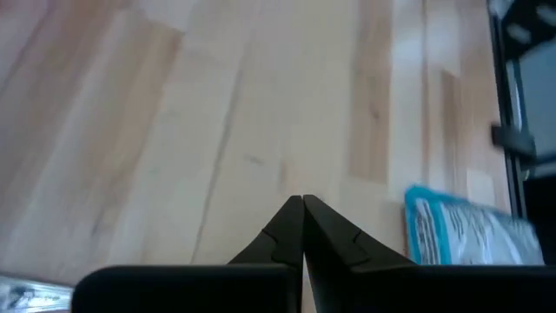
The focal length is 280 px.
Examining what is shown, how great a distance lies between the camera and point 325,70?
9.11 inches

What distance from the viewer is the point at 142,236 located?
0.156 metres

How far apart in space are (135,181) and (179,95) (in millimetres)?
62

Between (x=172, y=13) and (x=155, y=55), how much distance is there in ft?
0.122

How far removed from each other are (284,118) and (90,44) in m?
0.133

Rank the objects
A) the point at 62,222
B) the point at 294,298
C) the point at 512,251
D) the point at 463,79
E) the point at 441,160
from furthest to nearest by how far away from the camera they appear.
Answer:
the point at 463,79 → the point at 441,160 → the point at 512,251 → the point at 62,222 → the point at 294,298

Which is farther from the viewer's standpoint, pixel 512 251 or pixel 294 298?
pixel 512 251

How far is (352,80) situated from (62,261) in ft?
0.754

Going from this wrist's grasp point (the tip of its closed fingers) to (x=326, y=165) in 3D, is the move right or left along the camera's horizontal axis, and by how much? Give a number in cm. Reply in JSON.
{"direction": "right", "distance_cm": 2.4}

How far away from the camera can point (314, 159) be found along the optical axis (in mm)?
206

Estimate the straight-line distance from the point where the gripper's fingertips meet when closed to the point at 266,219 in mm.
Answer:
78

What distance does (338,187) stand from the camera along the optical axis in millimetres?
206

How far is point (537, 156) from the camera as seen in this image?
29.7cm

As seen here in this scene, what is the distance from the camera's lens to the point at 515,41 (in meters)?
0.487

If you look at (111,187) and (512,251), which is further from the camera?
(512,251)

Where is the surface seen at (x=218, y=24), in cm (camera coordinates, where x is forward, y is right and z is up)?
(20.9, -4.6, 10.0)

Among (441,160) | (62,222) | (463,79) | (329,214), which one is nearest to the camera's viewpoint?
(329,214)

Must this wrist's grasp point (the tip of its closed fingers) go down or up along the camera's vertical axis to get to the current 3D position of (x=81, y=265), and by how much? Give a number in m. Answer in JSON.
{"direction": "down", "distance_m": 0.036}

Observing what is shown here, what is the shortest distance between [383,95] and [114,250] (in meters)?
0.229

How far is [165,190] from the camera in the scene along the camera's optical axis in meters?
0.166

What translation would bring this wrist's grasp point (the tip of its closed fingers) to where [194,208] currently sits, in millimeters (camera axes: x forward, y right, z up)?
(60, -62, -10)

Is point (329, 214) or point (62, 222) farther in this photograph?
point (62, 222)

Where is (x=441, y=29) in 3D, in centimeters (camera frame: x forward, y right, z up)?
(30.1, 17.5, 14.0)

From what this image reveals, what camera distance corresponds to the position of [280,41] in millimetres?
224

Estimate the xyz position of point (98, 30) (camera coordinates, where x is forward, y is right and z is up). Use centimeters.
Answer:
(17.8, -11.6, 8.2)

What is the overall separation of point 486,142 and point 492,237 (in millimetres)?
124

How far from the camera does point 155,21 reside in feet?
0.633
